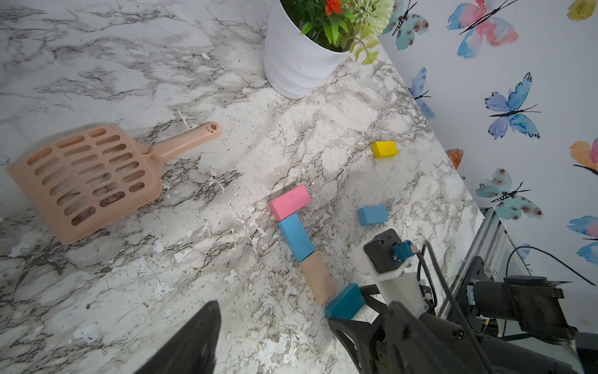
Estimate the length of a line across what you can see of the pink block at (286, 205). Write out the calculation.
True span: about 6.3 cm
Edges: (272, 213), (308, 193)
Span in pixels = sqrt((308 - 272)^2 + (213 - 193)^2) = 41 px
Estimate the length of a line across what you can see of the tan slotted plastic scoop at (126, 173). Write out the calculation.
True span: about 9.0 cm
Edges: (101, 124), (143, 205)
Span in pixels = sqrt((143 - 101)^2 + (205 - 124)^2) = 91 px
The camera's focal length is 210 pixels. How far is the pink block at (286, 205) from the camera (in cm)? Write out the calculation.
Distance = focal length * true span / span in pixels = 210 * 6.3 / 41 = 32.3 cm
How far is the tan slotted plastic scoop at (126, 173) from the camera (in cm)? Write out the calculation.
Distance = focal length * true span / span in pixels = 210 * 9.0 / 91 = 20.8 cm
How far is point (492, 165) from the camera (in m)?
0.60
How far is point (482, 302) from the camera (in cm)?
40.3
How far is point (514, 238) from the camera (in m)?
0.63
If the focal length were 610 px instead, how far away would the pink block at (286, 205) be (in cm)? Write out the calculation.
Distance = focal length * true span / span in pixels = 610 * 6.3 / 41 = 93.7 cm
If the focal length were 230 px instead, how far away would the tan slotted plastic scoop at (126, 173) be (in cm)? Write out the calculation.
Distance = focal length * true span / span in pixels = 230 * 9.0 / 91 = 22.7 cm
